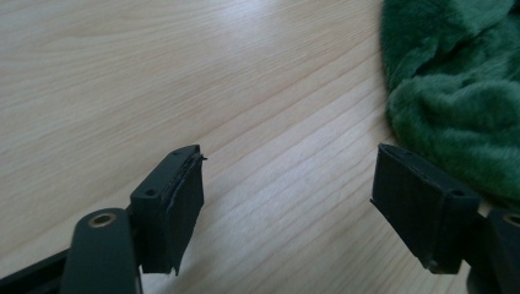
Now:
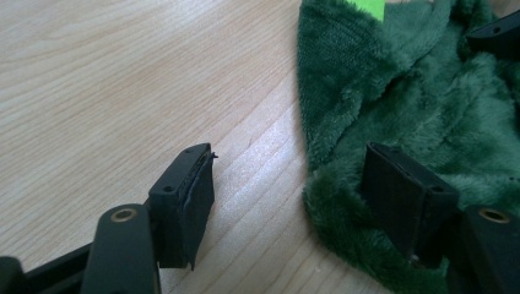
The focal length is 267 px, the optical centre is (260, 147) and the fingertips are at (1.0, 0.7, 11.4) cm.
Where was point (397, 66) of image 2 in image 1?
[467, 30]
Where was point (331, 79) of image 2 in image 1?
[409, 37]
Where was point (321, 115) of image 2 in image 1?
[404, 54]
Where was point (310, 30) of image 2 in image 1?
[395, 3]
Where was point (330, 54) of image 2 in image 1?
[410, 20]
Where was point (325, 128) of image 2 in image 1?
[407, 58]
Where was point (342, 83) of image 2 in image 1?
[420, 38]
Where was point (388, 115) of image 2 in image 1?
[454, 69]
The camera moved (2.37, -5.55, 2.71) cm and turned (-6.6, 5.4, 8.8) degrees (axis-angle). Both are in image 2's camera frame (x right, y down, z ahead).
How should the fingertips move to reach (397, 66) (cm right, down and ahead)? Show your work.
In image 1: (467, 30)
Lens distortion: small
Without the rotation = (467, 30) rotated by (6.6, -5.4, -8.8) degrees = (419, -29)
Parallax in y = -29 - 66 = -95 px
Pixels from centre = -29 - 147 = -176 px
Depth = (focal length * move down - pixels from centre * move ahead) / parallax = (267 * (-5.55) - (-176) * 2.71) / (-95) = (-1481.85 - (-476.96)) / (-95) = -1004.89 / (-95) = 10.6 cm
Right of the camera = (x - centre x) * depth / focal length = (397 - 260) * 10.6 / 267 = 5.4 cm
Down from the camera = (y - centre y) * depth / focal length = (66 - 147) * 10.6 / 267 = -3.2 cm
From the fingertips = (right, down, depth) - fingertips = (5.4, -3.2, 10.6) - (1.0, 0.7, 11.4) = (4.4, -3.9, -0.8) cm
Would closing now pinch that exact spot? no
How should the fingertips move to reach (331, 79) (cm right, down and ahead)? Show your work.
In image 1: (409, 37)
Lens distortion: small
Without the rotation = (409, 37) rotated by (6.6, -5.4, -8.8) degrees = (365, -15)
Parallax in y = -15 - 79 = -94 px
Pixels from centre = -15 - 147 = -162 px
Depth = (focal length * move down - pixels from centre * move ahead) / parallax = (267 * (-5.55) - (-162) * 2.71) / (-94) = (-1481.85 - (-439.02)) / (-94) = -1042.83 / (-94) = 11.1 cm
Right of the camera = (x - centre x) * depth / focal length = (331 - 260) * 11.1 / 267 = 3.0 cm
Down from the camera = (y - centre y) * depth / focal length = (79 - 147) * 11.1 / 267 = -2.8 cm
From the fingertips = (right, down, depth) - fingertips = (3.0, -2.8, 11.1) - (1.0, 0.7, 11.4) = (2.0, -3.5, -0.3) cm
Would closing now pinch that exact spot? no
